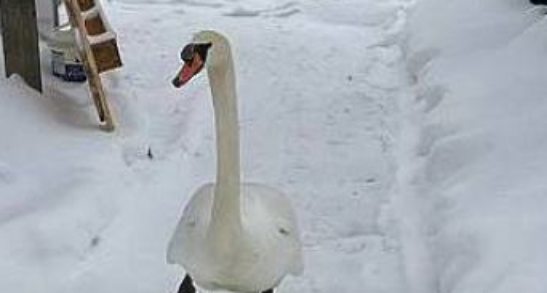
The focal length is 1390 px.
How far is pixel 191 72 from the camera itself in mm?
4533

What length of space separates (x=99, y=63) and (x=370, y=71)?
232 cm

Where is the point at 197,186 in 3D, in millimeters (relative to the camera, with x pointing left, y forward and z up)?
(349, 6442, -185)

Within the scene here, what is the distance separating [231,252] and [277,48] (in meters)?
4.91

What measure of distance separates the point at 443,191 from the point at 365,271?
0.69 meters

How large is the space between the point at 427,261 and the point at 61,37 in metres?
2.81

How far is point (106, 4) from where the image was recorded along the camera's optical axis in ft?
34.7

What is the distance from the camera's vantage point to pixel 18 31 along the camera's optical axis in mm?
6938

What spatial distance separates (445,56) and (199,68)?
400 cm

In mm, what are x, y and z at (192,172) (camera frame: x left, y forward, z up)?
(384, 6665, -123)

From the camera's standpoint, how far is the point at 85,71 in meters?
7.10

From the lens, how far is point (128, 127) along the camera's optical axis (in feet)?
23.1

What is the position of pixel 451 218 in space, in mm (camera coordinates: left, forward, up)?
(-715, 5560, -288)

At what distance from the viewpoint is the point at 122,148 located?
6.71m

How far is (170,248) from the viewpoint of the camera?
473cm

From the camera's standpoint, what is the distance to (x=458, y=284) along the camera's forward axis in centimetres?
493

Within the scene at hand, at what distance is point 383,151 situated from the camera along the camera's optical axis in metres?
7.06
